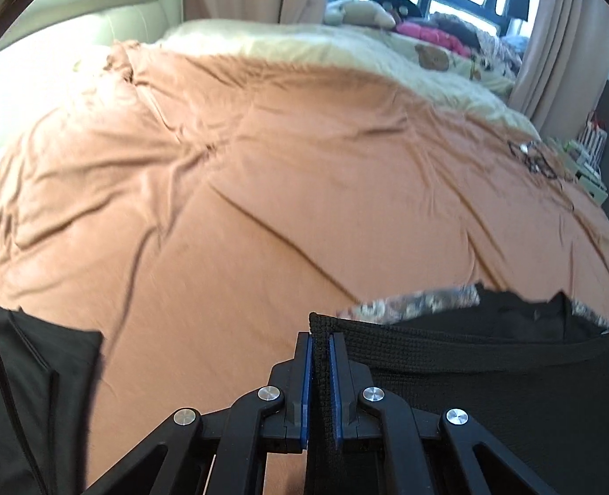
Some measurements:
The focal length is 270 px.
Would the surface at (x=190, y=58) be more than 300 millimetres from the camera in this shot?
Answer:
yep
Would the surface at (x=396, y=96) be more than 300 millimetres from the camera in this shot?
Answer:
yep
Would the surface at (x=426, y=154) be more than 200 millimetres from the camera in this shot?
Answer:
yep
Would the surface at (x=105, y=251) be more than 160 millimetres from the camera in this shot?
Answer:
yep
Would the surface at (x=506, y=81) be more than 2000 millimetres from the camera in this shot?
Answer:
nope
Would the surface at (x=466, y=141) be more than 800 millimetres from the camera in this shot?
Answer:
nope
